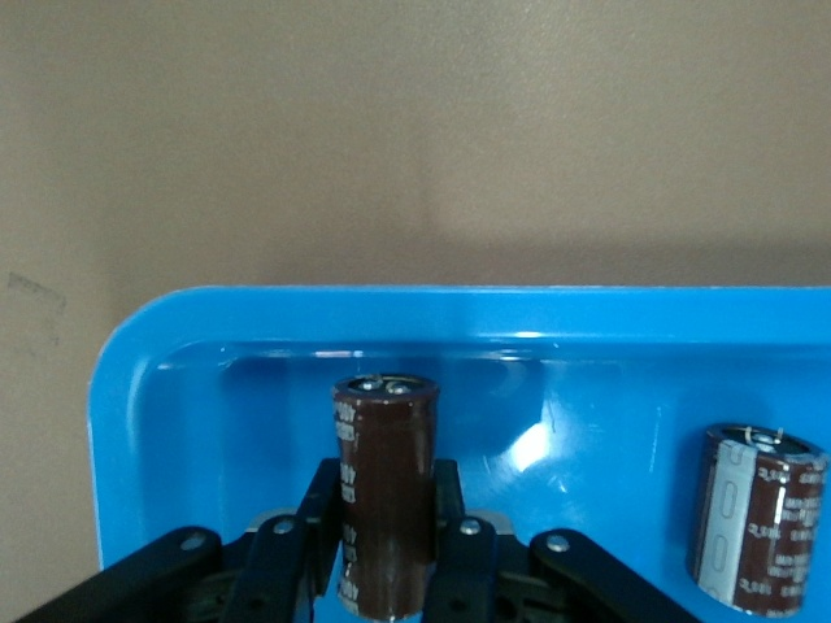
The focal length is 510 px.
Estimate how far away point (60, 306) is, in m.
0.160
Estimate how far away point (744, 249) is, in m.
0.153
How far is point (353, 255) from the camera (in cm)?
15.6
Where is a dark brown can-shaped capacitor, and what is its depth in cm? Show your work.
Position in the image: (384, 500)
Edges: (342, 499), (435, 496)
Span in pixels = sqrt((435 - 342)^2 + (499 - 496)^2) = 93 px
Actual span ≈ 2.4 cm
Depth = focal length * actual span / span in pixels = 510 * 2.4 / 93 = 13.2 cm
